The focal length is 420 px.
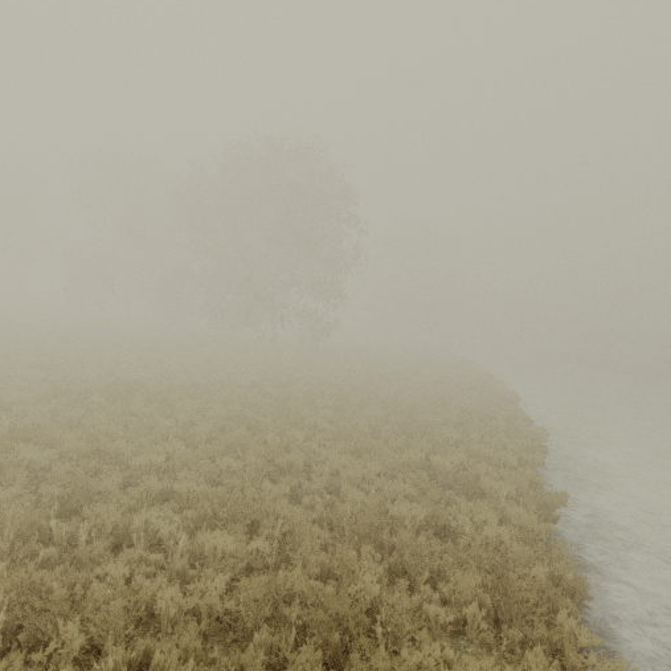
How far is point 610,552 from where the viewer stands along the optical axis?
8473mm

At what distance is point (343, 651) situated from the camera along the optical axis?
483cm

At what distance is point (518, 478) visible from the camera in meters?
9.73

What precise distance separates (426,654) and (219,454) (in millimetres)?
6313

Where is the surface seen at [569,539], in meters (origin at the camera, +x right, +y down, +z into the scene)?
(4.47, 3.92, 8.60)

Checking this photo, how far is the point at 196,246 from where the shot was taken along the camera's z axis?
105 ft

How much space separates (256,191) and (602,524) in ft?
97.7

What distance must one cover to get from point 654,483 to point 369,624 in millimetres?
12680

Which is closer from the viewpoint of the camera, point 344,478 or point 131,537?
point 131,537

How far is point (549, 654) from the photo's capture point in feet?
17.5

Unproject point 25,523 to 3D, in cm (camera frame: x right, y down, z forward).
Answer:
(-412, 248, 533)

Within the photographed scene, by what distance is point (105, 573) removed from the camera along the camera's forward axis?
4.96 m

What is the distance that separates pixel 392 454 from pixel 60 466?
7454 mm

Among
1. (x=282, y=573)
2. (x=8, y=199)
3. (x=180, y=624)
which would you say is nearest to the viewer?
(x=180, y=624)

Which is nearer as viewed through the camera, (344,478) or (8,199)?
(344,478)

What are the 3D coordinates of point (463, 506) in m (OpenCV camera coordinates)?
(2.40, 3.24, 8.32)

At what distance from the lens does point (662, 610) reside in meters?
6.90

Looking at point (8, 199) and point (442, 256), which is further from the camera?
point (442, 256)

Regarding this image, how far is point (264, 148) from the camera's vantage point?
30.5 metres

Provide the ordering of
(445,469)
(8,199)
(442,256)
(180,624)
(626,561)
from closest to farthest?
(180,624)
(626,561)
(445,469)
(8,199)
(442,256)

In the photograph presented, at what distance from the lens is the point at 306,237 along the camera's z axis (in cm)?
2765
